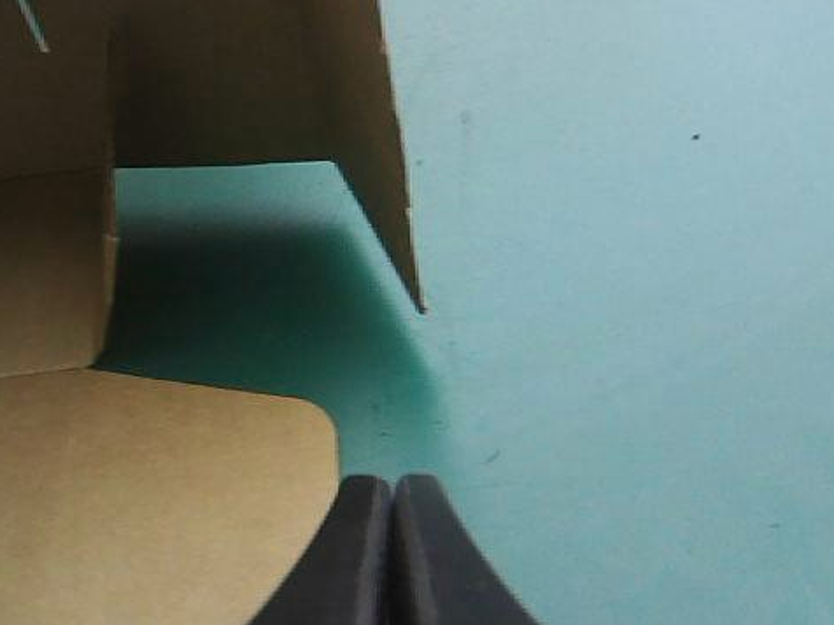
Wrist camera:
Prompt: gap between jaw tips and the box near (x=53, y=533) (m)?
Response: roughly 0.197 metres

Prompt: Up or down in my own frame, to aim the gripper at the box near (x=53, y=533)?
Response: down

